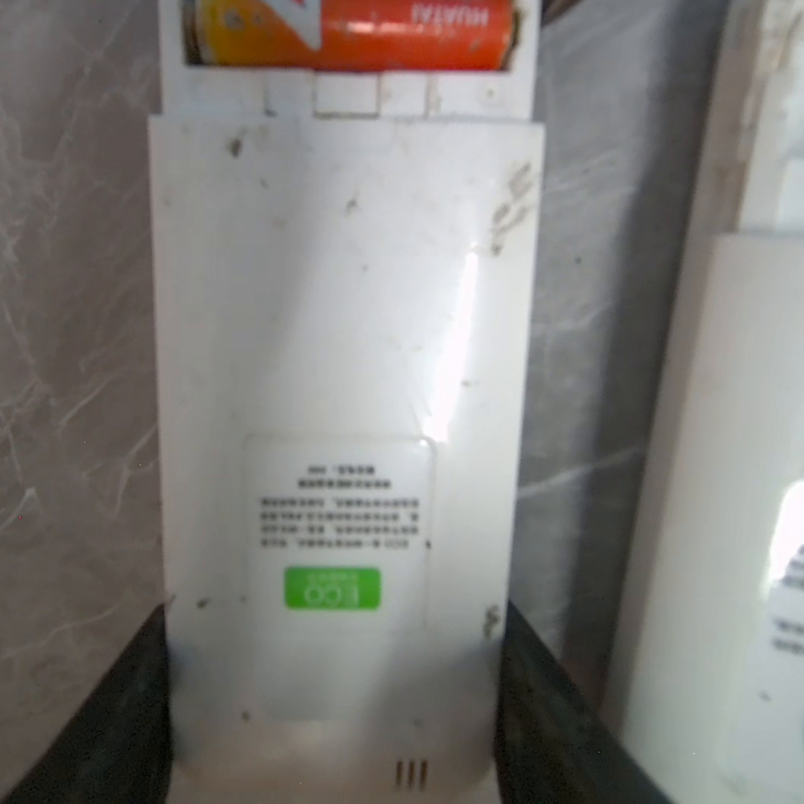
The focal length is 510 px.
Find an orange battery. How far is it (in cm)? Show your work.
Pixel: (263, 22)
Edge pixels: (185, 19), (515, 34)
Span in pixels = √((515 − 185)² + (34 − 19)²) = 330 px
True span ≈ 4.5 cm
Distance from the camera = focal length × true span / span in pixels = 510 × 4.5 / 330 = 7.0 cm
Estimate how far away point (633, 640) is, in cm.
7.8
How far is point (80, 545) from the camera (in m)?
0.133
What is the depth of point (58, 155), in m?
0.116
